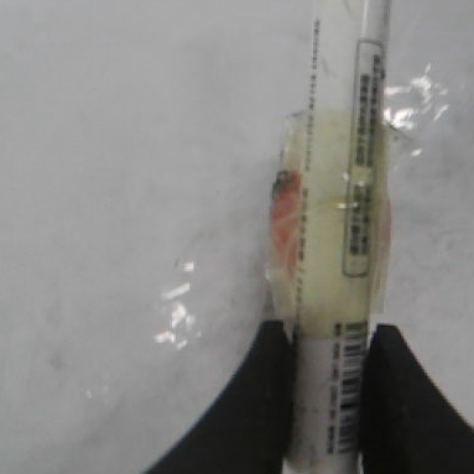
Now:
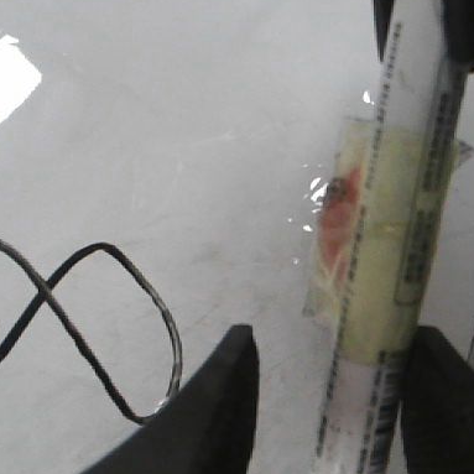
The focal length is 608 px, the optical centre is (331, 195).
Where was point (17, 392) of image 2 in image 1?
[220, 146]
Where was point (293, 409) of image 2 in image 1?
[453, 275]
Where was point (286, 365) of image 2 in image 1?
[457, 232]
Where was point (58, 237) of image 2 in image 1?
[288, 15]
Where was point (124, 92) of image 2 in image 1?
out of view
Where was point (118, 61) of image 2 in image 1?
out of view
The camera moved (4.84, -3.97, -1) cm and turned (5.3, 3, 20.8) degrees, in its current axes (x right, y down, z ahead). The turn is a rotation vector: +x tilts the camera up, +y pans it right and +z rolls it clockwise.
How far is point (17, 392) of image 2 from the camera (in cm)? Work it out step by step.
Same point in image 1: (220, 146)
Lens distortion: too large to triangulate
Depth by eye ~ 16.9 cm
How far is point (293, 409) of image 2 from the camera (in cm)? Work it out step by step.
Same point in image 1: (453, 275)
Lens distortion: small
Without the rotation = (453, 275) rotated by (-5.3, -3, -20.8) degrees = (453, 287)
Shift in x = 453 - 293 = 160 px
Pixels from centre = 453 - 331 = 122 px
Depth = (focal length * move right - pixels from centre * move ahead) / shift = (608 * 4.84 - 122 * (-1)) / 160 = (2942.72 - (-122)) / 160 = 3064.72 / 160 = 19.2 cm
